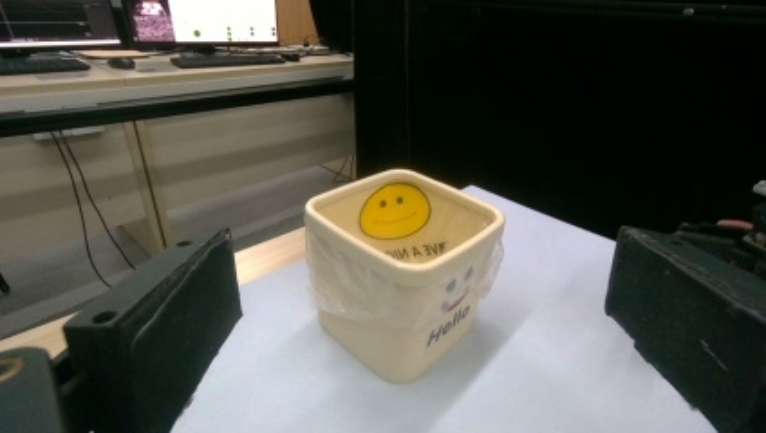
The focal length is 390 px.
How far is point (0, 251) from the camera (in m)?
1.144
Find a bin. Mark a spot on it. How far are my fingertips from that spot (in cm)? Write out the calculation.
Where the fingertips would meet: at (416, 242), depth ~ 11.4 cm
Bin: at (405, 271), depth ~ 30.3 cm
Forward = object depth - fingertip depth = 30.3 - 11.4 = 18.9 cm
Right of the fingertips ~ 0.8 cm
Down from the fingertips ~ 3.5 cm
Distance = sqrt(forward**2 + right**2 + down**2) = sqrt(18.9**2 + 0.8**2 + 3.5**2) = 19.2 cm
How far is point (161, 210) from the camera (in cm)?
148.3
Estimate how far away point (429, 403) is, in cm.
36.5
